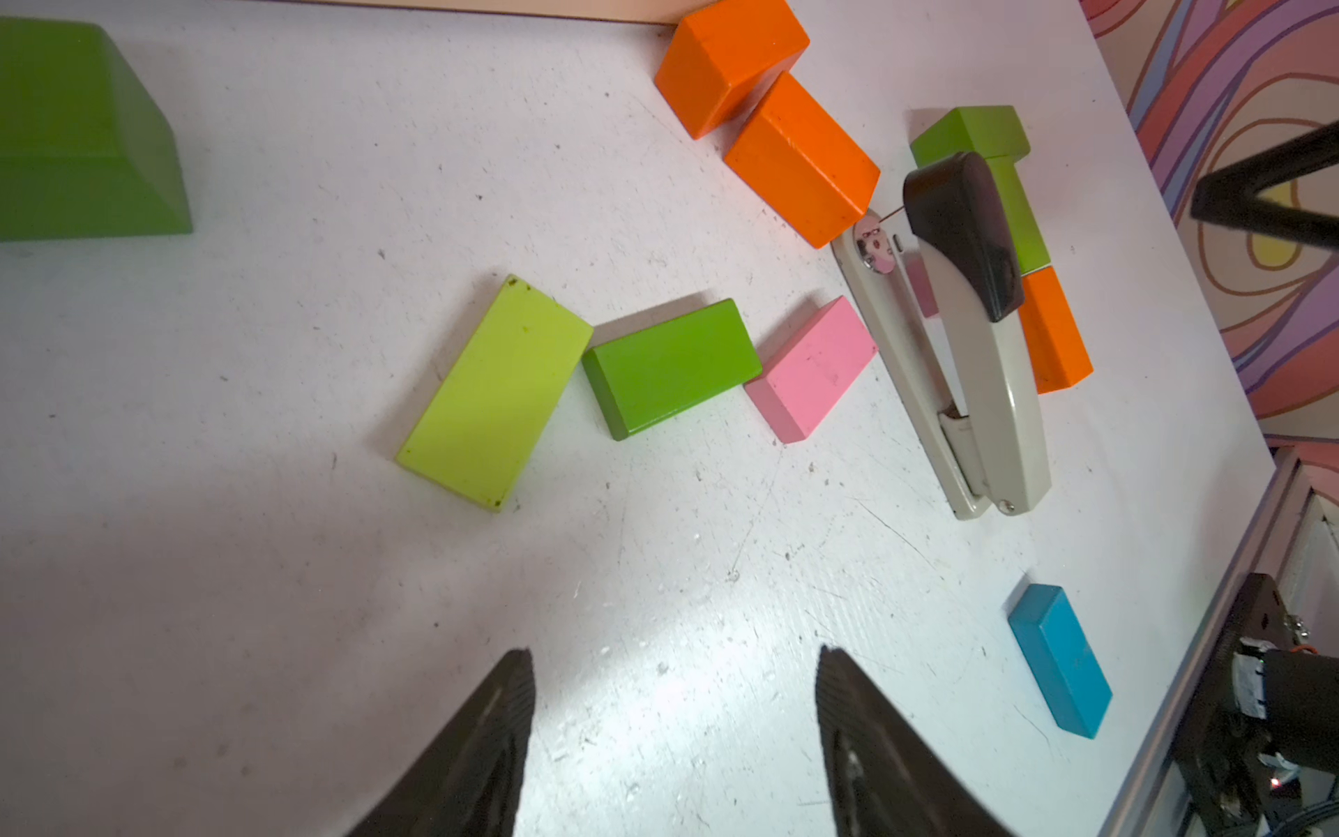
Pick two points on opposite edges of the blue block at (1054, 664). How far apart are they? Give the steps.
True size ≈ 3.1 cm
Opposite edges: (1034, 674), (1090, 648)
Apparent size = √((1090 - 1034)² + (674 - 648)²) = 62 px
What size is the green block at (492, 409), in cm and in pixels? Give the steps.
True size ≈ 5.8 cm
Opposite edges: (445, 486), (558, 305)
Apparent size = √((558 - 445)² + (486 - 305)²) = 213 px
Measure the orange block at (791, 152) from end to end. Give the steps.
True size ≈ 5.9 cm
Opposite edges: (753, 113), (858, 219)
Apparent size = √((858 - 753)² + (219 - 113)²) = 149 px
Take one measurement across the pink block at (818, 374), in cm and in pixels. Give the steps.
True size ≈ 3.0 cm
Opposite edges: (786, 343), (840, 396)
Apparent size = √((840 - 786)² + (396 - 343)²) = 76 px
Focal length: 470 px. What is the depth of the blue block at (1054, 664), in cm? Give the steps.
Distance from the camera = focal length · true size / apparent size = 470 · 3.1 / 62 = 23.5 cm
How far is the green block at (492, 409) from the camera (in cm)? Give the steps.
Distance from the camera = focal length · true size / apparent size = 470 · 5.8 / 213 = 12.8 cm
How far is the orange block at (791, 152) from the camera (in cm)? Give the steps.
Distance from the camera = focal length · true size / apparent size = 470 · 5.9 / 149 = 18.6 cm
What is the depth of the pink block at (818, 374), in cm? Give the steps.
Distance from the camera = focal length · true size / apparent size = 470 · 3.0 / 76 = 18.6 cm
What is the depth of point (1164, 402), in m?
0.352
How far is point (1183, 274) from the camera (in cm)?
41.7
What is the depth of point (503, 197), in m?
0.158
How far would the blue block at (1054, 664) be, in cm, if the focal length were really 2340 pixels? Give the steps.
Distance from the camera = focal length · true size / apparent size = 2340 · 3.1 / 62 = 117.0 cm
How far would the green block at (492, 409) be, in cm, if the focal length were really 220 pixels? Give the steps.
Distance from the camera = focal length · true size / apparent size = 220 · 5.8 / 213 = 6.0 cm
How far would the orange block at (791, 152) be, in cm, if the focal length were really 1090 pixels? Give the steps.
Distance from the camera = focal length · true size / apparent size = 1090 · 5.9 / 149 = 43.2 cm
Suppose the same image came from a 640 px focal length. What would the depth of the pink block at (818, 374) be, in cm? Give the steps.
Distance from the camera = focal length · true size / apparent size = 640 · 3.0 / 76 = 25.3 cm
